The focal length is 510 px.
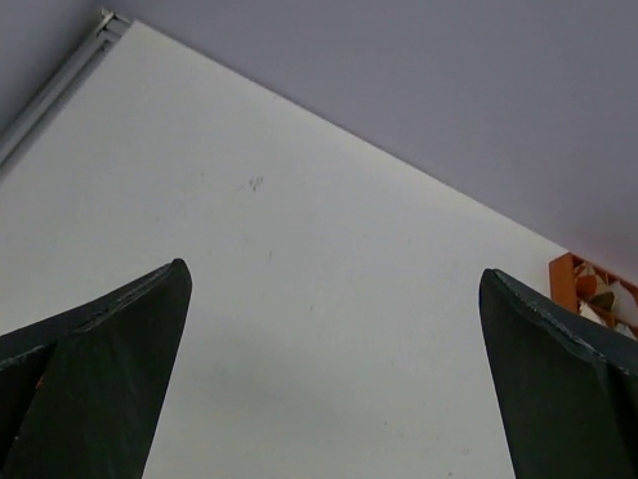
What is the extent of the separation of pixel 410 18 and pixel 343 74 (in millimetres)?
132

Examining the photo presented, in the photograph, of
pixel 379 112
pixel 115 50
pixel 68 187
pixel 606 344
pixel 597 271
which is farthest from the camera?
pixel 597 271

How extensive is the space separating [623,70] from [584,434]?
26.06 inches

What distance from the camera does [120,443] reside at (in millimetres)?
112

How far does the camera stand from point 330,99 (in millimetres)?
757

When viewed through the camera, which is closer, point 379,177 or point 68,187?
point 68,187

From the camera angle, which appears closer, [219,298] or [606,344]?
[606,344]

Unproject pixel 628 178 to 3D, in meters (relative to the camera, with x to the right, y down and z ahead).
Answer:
(0.474, -0.093, 0.734)

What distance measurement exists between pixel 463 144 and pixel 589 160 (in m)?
0.189

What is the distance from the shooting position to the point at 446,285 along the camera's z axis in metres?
0.748

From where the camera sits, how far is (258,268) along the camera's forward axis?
24.96 inches

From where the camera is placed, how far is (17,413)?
0.079m

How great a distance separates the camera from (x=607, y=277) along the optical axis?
2.779ft

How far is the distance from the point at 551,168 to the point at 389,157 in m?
0.253

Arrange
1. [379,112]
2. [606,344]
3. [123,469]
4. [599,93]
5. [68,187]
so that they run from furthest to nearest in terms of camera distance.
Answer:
1. [379,112]
2. [599,93]
3. [68,187]
4. [123,469]
5. [606,344]

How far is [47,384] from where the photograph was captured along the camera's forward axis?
0.086 m

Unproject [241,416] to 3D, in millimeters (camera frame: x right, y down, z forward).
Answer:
(-81, 188, 550)

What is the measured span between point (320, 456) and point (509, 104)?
1.693 feet

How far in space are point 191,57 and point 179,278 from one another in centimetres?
66.9

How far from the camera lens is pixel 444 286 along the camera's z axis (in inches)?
29.37

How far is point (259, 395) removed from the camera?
56.7 cm

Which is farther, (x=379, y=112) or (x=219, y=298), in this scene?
(x=379, y=112)

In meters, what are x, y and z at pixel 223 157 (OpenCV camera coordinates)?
(-0.127, -0.110, 0.683)
